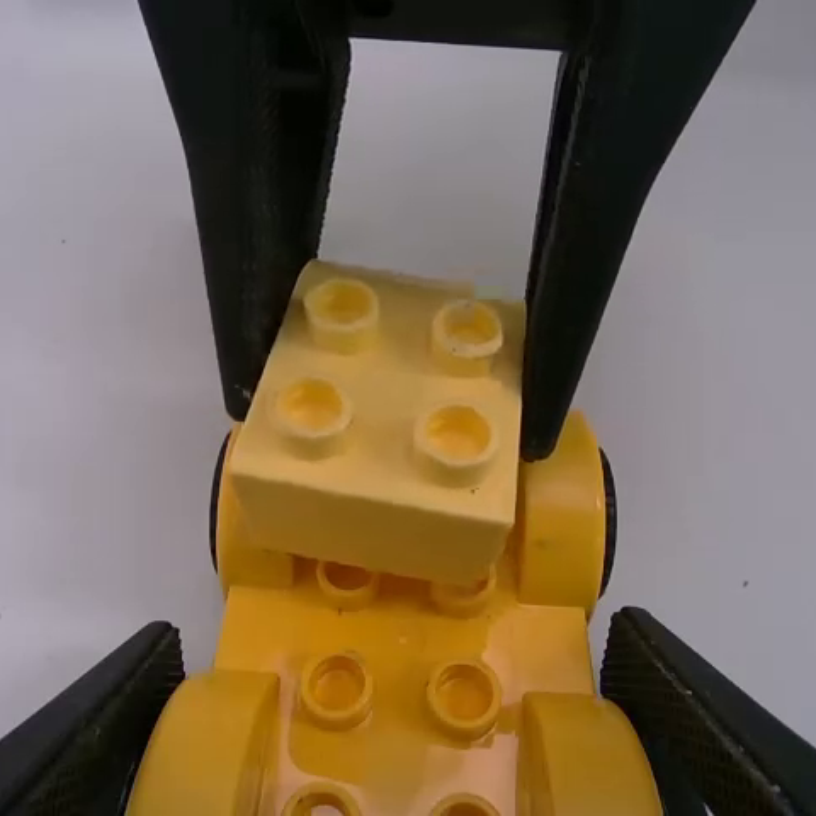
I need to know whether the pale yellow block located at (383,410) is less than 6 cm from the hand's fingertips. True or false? True
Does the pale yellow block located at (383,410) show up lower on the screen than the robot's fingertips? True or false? False
